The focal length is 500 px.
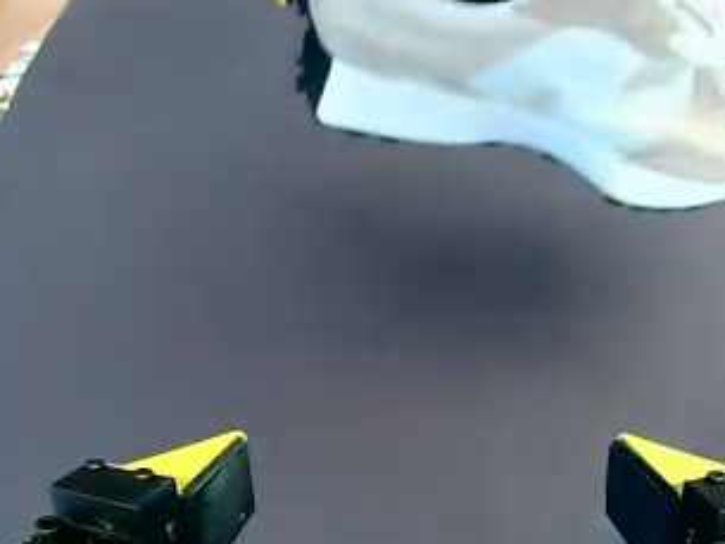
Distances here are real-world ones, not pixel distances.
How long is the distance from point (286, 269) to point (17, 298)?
232 mm

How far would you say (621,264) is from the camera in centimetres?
36.2

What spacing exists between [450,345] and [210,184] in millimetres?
216

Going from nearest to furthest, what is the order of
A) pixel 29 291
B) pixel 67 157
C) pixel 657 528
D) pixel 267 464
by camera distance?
pixel 657 528
pixel 267 464
pixel 29 291
pixel 67 157

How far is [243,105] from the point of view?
0.390 metres

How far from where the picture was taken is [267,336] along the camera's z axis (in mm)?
340

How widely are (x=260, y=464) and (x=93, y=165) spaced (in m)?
0.272

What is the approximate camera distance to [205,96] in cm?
39.2

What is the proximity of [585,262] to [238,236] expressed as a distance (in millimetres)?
264

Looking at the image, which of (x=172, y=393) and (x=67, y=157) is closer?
(x=172, y=393)

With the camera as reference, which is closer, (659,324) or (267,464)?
(267,464)

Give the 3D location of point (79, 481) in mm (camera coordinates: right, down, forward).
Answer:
(-51, 37, 73)

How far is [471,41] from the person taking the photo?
0.174 meters

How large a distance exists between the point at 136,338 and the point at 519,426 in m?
0.280

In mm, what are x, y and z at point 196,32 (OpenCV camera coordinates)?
(-162, -220, 412)

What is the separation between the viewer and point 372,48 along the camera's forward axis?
7.48 inches

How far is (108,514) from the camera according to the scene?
0.068m

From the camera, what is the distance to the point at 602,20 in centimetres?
15.3

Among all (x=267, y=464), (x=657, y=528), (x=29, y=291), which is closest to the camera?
(x=657, y=528)

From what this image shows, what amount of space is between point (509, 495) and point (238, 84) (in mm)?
385

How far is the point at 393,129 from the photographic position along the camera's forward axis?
0.230 meters

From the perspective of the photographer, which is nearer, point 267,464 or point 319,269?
point 267,464

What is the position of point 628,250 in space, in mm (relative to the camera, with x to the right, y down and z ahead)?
(215, -17, 366)
